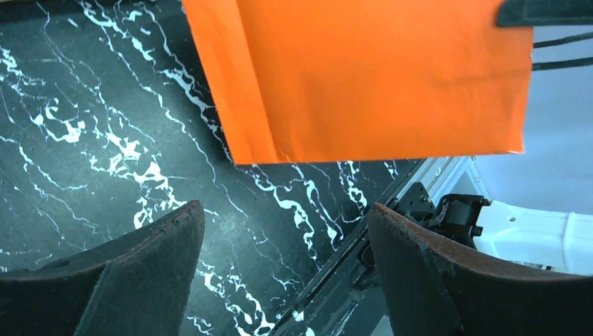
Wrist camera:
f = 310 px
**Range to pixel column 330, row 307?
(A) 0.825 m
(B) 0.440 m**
B

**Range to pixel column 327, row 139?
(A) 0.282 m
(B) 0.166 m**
A

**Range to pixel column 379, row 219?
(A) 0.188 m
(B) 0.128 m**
B

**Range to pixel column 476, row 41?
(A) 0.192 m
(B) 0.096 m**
A

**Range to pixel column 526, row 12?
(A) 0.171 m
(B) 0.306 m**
A

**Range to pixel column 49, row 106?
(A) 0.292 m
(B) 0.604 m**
A

